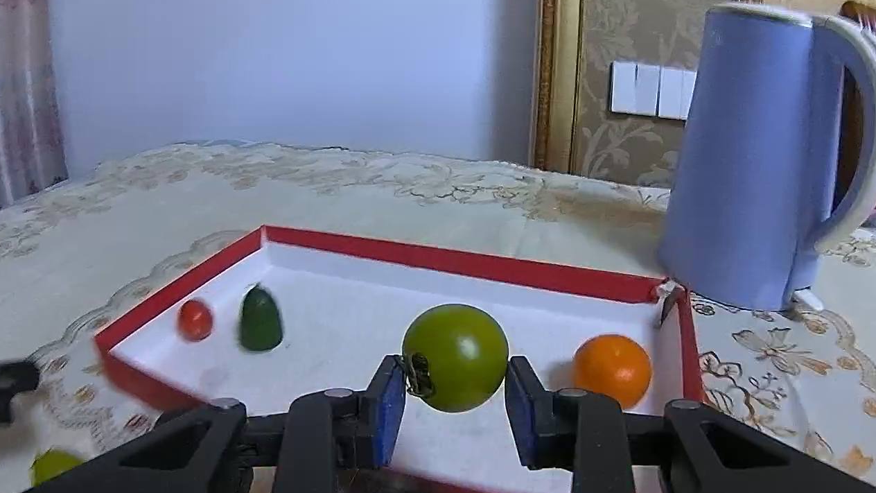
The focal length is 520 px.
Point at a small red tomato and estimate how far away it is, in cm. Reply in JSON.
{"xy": [195, 319], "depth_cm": 30.2}
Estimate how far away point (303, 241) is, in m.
0.397
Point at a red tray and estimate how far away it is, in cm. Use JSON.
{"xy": [460, 260], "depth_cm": 36.3}
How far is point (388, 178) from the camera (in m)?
0.629
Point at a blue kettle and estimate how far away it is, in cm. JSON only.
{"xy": [758, 157], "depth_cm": 32.8}
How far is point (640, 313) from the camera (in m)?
0.332
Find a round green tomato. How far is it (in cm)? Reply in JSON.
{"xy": [456, 353], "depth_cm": 13.0}
